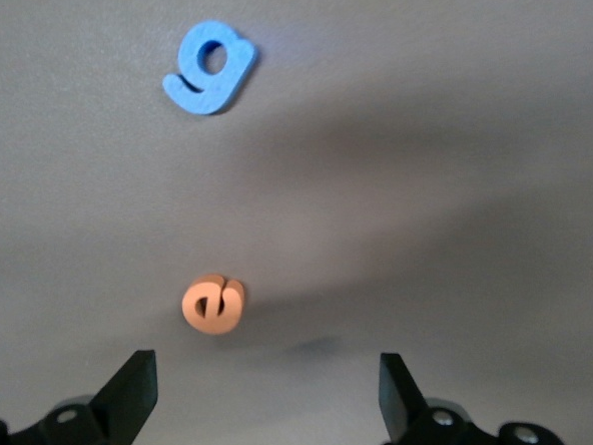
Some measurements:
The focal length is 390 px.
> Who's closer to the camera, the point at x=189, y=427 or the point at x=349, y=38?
point at x=349, y=38
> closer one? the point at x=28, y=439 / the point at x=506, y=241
point at x=28, y=439
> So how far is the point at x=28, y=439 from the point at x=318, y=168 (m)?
0.123
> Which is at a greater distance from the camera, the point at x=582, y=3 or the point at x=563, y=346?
point at x=563, y=346
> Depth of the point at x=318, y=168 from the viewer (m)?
0.153
